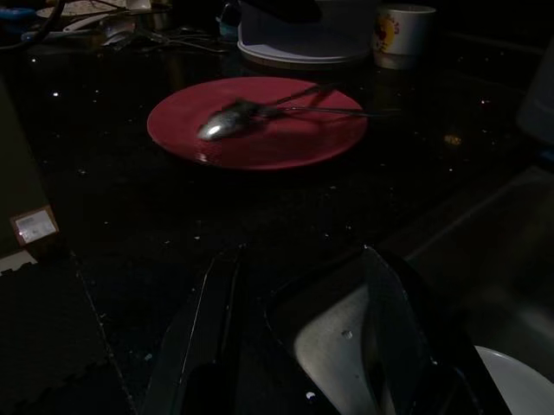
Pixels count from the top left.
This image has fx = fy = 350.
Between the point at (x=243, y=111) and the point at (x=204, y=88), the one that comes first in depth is the point at (x=243, y=111).
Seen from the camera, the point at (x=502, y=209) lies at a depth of 352 mm.
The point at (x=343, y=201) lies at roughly 279 mm from the camera.
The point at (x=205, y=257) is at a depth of 229 mm.
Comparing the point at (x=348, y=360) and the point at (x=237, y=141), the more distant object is the point at (x=237, y=141).
